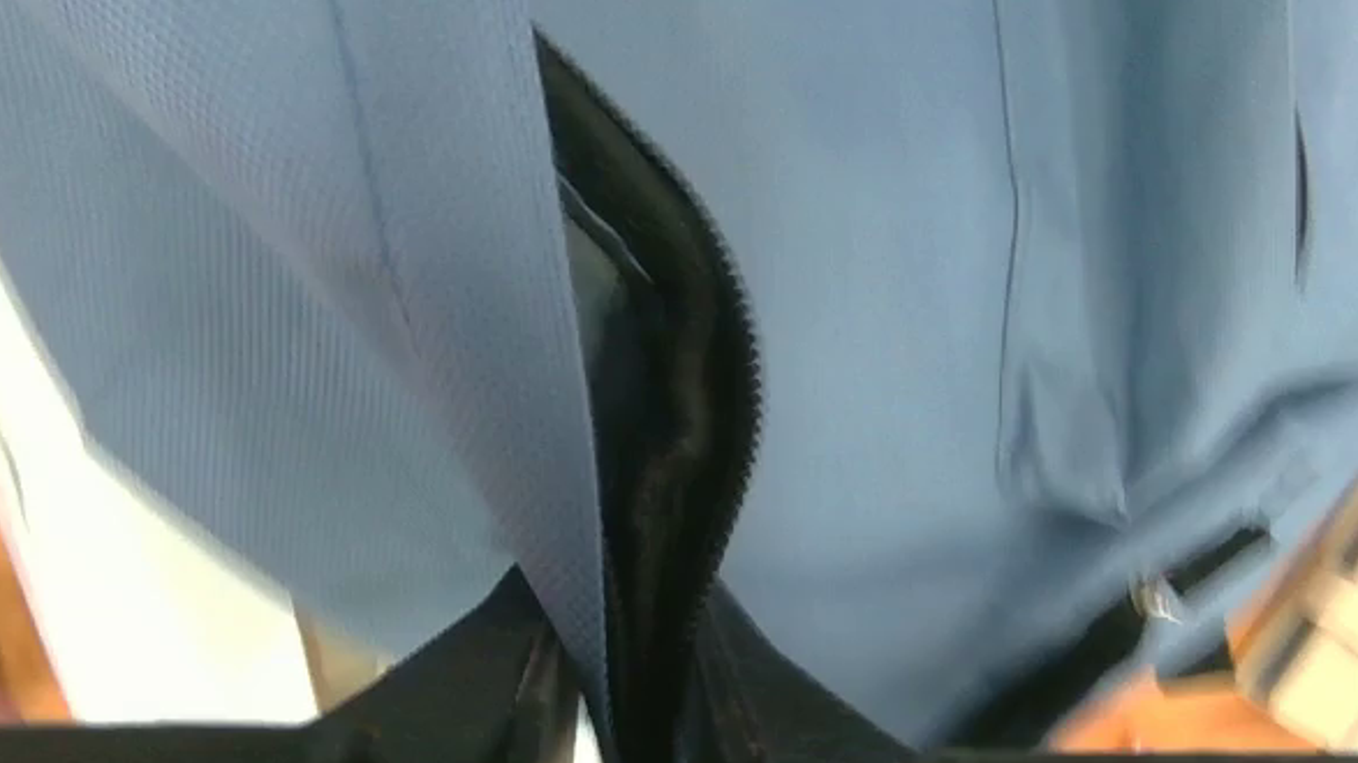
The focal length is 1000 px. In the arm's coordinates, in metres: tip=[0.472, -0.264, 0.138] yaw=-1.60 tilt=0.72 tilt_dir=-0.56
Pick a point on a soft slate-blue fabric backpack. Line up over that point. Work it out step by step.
Soft slate-blue fabric backpack: pixel (1130, 151)
Going straight down, the gripper lands at: (463, 417)
Offset right in the image ≈ 0.190 m
Offset up in the image ≈ 0.068 m
Image right, in the arm's axes = (cos(yaw), sin(yaw)) = (cos(-1.60), sin(-1.60)) = (-0.029, -1.000)
Image up, in the arm's axes = (-sin(yaw), cos(yaw)) = (1.000, -0.029)
Move = offset right × image right + offset up × image up = 0.190 × (-0.029, -1.000) + 0.068 × (1.000, -0.029) = (0.062, -0.192) m
Target = tip + move = (0.472, -0.264) + (0.062, -0.192) = (0.534, -0.456) m
Distance to move = √(0.062² + (-0.192)²) = 0.202 m
Lined up before moving (within 0.02 m)? 0.202 ≥ 0.02, so no
